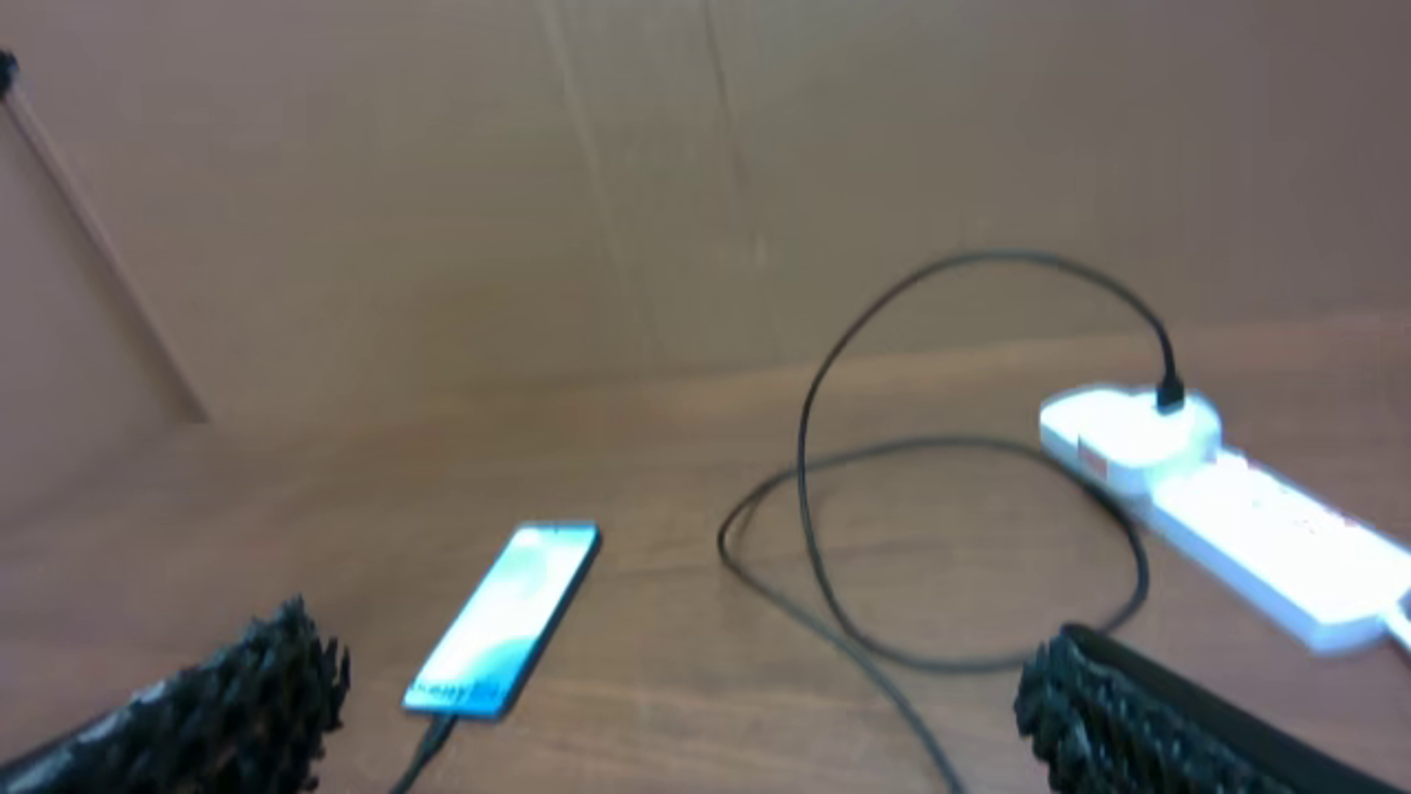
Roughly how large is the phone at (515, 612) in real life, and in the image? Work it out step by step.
Physical size ≈ 15.9 cm
Endpoints: (449, 713), (575, 524)
Size in pixels = √((575 − 449)² + (713 − 524)²) = 227 px
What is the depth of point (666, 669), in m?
0.410
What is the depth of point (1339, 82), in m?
0.485
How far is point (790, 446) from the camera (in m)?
0.575
